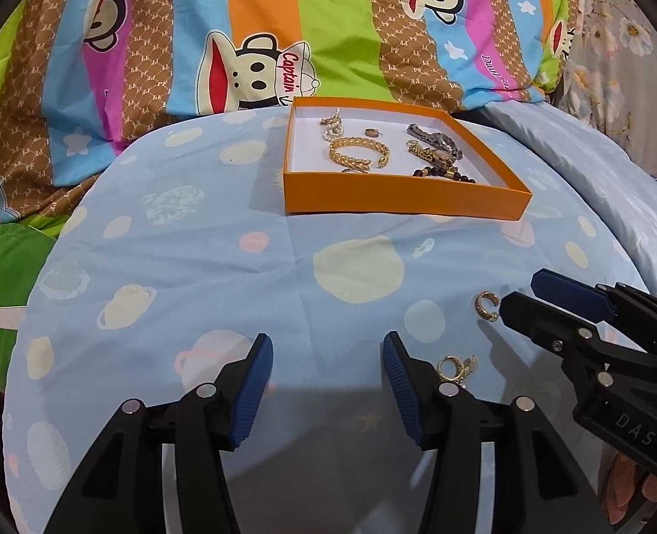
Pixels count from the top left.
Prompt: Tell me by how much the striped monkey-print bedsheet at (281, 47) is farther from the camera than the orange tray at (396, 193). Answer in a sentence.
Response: It's 18.4 cm farther away.

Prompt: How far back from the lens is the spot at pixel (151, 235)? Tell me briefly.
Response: 17.0 cm, roughly.

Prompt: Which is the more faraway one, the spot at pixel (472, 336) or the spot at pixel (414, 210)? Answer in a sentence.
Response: That's the spot at pixel (414, 210).

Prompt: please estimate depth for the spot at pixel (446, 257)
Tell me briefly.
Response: 16.7 cm or so.

